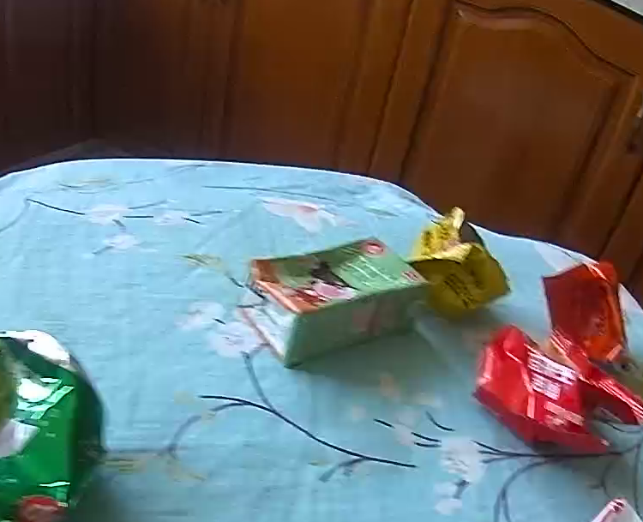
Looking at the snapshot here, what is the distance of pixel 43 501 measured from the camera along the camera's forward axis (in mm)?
145

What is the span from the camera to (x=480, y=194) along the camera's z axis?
0.921 m

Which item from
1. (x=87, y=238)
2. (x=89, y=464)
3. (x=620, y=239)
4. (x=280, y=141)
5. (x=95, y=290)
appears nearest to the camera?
(x=89, y=464)

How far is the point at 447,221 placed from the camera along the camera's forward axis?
0.300 metres

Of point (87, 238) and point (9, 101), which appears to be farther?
point (9, 101)

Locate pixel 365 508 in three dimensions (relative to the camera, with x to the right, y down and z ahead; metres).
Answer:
(0.019, 0.098, 0.198)

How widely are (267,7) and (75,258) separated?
0.887m

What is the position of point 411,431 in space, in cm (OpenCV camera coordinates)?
(4.3, 7.7, 23.8)

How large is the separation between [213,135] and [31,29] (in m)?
0.578

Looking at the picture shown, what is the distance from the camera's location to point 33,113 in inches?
50.02

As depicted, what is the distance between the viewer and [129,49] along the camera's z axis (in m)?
1.266

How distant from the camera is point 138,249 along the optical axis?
0.315 meters

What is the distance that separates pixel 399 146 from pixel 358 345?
0.756 meters

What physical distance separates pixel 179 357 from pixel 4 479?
112 millimetres

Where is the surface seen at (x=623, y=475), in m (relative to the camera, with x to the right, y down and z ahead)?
(0.170, 0.104, 0.243)

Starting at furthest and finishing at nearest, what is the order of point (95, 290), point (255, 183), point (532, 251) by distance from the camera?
point (255, 183) → point (532, 251) → point (95, 290)

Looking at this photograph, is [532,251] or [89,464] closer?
[89,464]

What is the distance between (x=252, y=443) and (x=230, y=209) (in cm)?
20.2

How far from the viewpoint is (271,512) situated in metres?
0.188

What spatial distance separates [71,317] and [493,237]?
33.1 centimetres

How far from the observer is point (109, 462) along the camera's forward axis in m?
0.190

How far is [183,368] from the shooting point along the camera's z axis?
24.2cm

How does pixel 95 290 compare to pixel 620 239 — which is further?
pixel 620 239
